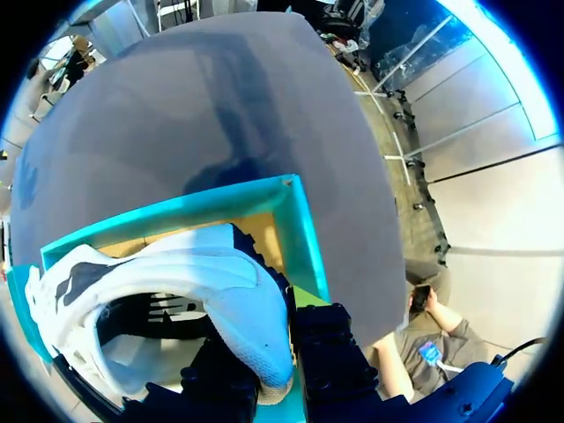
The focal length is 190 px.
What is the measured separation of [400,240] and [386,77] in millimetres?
1506

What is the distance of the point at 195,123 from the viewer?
0.886 feet

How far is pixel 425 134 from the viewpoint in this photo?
114.6 cm

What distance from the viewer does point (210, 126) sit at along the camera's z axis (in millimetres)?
274

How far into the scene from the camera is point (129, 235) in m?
0.191

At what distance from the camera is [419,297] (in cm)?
57.2

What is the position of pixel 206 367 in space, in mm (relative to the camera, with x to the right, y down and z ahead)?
(-27, 56, 48)

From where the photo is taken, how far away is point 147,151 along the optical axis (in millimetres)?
253

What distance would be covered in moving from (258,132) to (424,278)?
97.4cm

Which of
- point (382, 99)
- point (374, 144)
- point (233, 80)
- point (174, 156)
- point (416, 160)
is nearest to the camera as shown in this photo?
point (174, 156)

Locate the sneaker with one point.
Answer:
[221, 282]

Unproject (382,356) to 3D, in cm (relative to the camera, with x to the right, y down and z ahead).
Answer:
(35.6, 49.2, 44.0)

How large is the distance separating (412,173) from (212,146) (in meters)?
1.615

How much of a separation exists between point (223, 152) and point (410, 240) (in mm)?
1504

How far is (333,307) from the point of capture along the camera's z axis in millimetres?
87

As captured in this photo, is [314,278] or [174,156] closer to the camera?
[314,278]

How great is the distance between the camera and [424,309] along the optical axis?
1.878ft

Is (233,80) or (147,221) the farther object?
(233,80)
